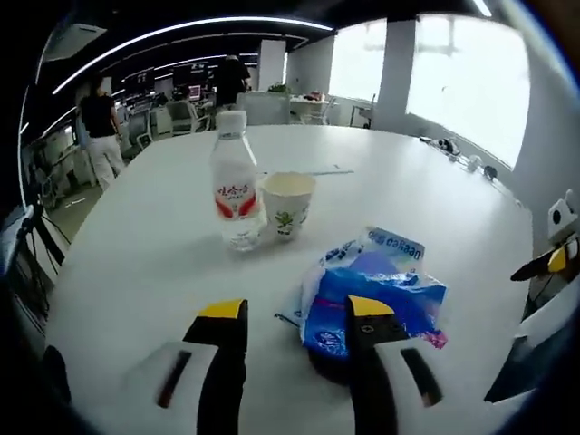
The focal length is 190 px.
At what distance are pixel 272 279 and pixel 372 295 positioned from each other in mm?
123

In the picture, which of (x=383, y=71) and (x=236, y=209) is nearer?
(x=236, y=209)

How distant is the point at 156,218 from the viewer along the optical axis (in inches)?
11.47

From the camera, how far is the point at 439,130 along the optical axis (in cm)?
176.0

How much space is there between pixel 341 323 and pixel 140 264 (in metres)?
0.28

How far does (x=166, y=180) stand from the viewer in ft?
1.33

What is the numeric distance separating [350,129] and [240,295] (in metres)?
1.05

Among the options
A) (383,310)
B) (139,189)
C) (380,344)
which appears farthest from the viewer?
(139,189)

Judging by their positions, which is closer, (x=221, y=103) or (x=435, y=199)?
(x=435, y=199)

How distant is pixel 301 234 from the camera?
0.29 metres

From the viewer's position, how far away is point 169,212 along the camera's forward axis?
30.8cm

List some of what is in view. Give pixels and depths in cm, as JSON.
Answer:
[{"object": "large white table", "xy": [408, 207], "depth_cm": 37.4}]

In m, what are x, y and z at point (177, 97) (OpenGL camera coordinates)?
(-1.573, 1.561, -1.799)

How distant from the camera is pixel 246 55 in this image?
413.5 centimetres

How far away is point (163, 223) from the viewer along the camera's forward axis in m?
0.28

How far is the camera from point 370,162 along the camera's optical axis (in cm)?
57.0

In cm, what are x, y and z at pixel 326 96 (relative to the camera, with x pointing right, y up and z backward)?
(71.5, 282.2, -386.7)

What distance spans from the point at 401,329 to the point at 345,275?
75mm
